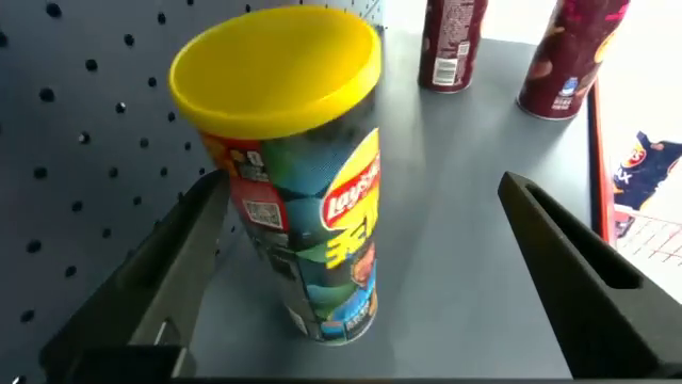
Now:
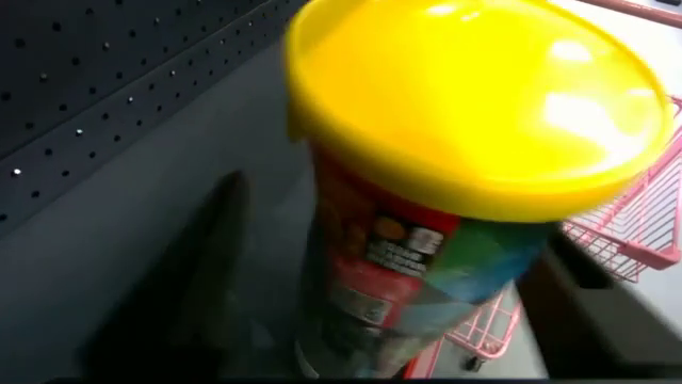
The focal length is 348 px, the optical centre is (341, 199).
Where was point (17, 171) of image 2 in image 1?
hidden
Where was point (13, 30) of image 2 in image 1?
[129, 189]
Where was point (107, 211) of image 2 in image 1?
[229, 340]
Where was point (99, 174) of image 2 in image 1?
[209, 295]
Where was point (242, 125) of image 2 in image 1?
hidden
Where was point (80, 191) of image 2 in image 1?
[196, 320]
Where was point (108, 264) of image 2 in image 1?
out of view
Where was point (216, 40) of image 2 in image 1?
hidden
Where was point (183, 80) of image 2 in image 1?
hidden
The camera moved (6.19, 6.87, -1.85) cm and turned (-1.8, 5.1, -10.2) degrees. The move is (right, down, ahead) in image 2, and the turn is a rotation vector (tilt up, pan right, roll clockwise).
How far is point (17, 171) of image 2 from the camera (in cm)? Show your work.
Match in image 1: hidden, so can't triangulate
Depth by eye ≈ 24.3 cm
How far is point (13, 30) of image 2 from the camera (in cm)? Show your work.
Match in image 1: (129, 189)
Lens distortion: small
With the camera's turn undone = (129, 189) rotated by (1.8, -5.1, 10.2) degrees = (90, 134)
Shift in y = 134 - 30 = 104 px
Pixels from centre = 134 - 199 = -65 px
Depth = (focal length × move down - pixels from centre × move ahead) / shift = (348 × 6.87 - (-65) × (-1.85)) / 104 = (2390.76 - 120.25) / 104 = 2270.51 / 104 = 21.8 cm
